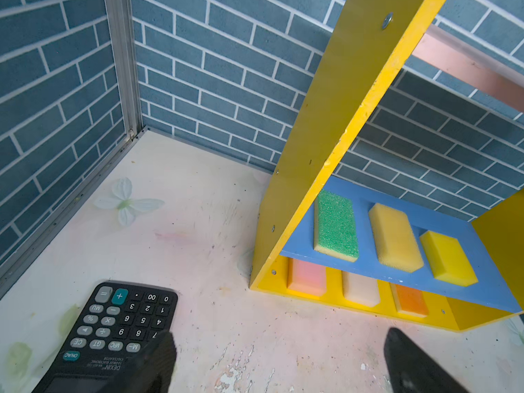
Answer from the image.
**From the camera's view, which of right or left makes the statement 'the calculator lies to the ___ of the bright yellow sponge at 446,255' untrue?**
right

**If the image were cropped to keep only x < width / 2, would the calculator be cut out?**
no

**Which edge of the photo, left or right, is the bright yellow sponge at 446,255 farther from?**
left

